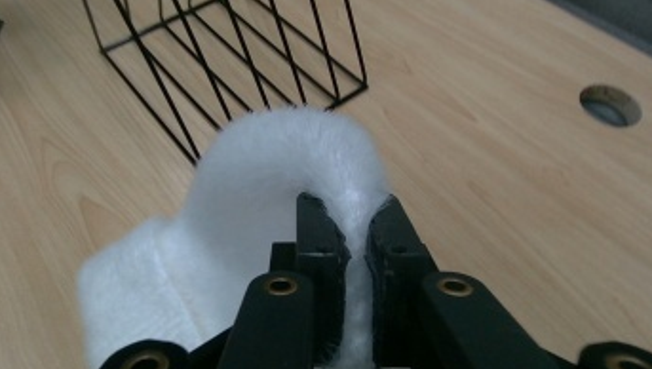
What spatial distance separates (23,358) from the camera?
0.233 m

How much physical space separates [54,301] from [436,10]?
416 millimetres

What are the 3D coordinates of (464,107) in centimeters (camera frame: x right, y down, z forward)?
(11.6, -6.5, 35.4)

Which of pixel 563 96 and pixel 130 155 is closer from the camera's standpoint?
pixel 130 155

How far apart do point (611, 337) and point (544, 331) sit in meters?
0.040

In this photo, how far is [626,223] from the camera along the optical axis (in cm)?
30.1

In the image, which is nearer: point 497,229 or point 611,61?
point 497,229

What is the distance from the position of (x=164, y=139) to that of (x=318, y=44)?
0.551 ft

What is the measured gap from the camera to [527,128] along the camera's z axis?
34.5 centimetres

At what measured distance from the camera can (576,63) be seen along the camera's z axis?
0.388 metres

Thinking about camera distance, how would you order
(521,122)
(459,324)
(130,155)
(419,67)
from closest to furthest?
1. (459,324)
2. (130,155)
3. (521,122)
4. (419,67)

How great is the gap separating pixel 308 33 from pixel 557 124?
9.20 inches

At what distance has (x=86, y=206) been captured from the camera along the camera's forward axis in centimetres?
29.0

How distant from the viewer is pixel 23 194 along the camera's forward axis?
0.958 feet

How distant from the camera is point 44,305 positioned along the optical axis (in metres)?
0.250

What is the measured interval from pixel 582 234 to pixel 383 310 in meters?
0.274

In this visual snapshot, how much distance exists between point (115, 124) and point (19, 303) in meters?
0.149

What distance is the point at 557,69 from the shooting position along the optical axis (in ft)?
1.259

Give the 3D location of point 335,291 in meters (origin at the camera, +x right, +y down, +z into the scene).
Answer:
(0.002, 0.021, 0.081)

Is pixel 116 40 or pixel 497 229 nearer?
pixel 497 229

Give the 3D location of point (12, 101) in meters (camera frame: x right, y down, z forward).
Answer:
(-0.268, -0.071, 0.341)

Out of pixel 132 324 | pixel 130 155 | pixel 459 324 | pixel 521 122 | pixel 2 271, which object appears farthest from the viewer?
pixel 521 122

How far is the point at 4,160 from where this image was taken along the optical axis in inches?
12.12
